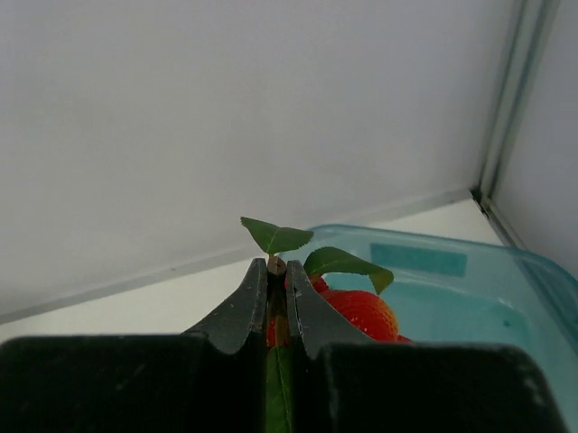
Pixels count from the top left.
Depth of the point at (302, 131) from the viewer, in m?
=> 0.477
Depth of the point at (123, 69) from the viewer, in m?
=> 0.381
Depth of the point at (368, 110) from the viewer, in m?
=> 0.468
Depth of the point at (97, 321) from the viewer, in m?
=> 0.609
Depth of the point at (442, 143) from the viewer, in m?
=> 0.532
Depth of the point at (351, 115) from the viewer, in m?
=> 0.469
